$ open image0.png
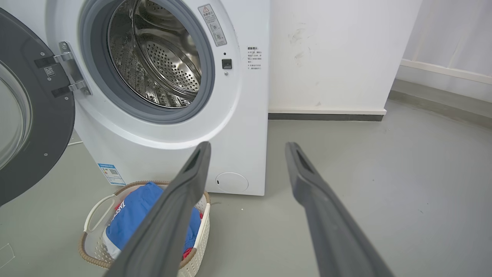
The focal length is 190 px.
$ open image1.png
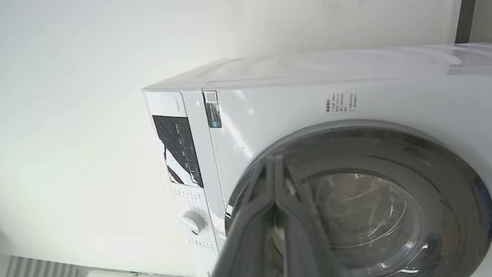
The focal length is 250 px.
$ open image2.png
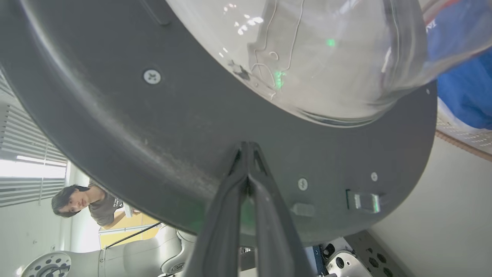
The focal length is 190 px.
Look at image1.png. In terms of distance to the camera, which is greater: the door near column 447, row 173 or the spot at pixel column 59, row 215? the spot at pixel column 59, row 215
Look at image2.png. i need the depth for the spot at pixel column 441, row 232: 41.9 centimeters
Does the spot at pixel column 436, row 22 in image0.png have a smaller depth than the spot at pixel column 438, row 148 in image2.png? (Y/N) N
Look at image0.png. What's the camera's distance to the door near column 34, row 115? 42.6 centimeters
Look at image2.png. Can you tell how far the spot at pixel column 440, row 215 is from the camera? 42.5 centimeters
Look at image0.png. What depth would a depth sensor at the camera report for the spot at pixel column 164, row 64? 83.7 centimeters
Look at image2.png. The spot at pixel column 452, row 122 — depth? 35.8 centimeters
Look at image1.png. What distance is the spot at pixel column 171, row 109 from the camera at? 47.4 centimeters
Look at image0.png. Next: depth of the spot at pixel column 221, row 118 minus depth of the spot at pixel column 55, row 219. -13.7 centimeters
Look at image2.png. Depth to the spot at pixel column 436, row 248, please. 42.0 centimeters
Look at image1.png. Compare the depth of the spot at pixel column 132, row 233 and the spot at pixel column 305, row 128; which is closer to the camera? the spot at pixel column 305, row 128
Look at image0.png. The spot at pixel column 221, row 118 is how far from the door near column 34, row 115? 44.3 centimeters
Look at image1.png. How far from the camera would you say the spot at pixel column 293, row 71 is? 50.4 centimeters
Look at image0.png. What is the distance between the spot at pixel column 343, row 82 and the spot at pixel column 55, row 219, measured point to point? 138.6 centimeters
